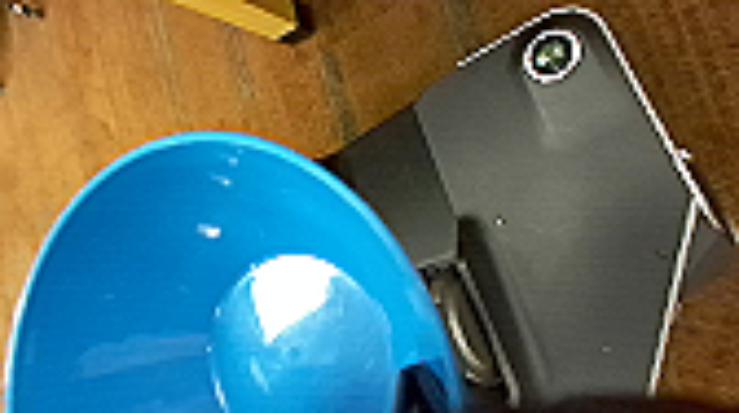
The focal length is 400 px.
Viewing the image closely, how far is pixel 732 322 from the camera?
572 mm

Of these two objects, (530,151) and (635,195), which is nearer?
(635,195)

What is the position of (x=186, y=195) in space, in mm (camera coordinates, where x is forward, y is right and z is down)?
(158, -72, -4)

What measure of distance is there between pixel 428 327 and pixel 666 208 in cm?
36.2

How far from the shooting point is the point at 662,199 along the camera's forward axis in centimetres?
37.3

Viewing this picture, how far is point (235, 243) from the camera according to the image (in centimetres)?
17.7

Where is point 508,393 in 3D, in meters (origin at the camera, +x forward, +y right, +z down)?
(0.446, 0.157, 0.211)

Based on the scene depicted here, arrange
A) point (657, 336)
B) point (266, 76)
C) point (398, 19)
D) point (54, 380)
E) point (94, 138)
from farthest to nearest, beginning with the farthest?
point (94, 138) > point (266, 76) > point (398, 19) > point (657, 336) > point (54, 380)

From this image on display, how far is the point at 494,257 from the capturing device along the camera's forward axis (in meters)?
0.47

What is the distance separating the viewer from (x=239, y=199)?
16.1 cm

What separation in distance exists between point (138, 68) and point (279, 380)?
1.66m

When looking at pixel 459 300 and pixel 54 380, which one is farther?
pixel 459 300

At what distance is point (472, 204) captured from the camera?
481 mm

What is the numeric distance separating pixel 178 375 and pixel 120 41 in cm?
178.5

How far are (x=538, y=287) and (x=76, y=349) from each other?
416 mm

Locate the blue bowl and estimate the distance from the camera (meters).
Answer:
[222,296], 0.187 meters

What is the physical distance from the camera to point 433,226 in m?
0.54

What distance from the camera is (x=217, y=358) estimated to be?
0.603ft
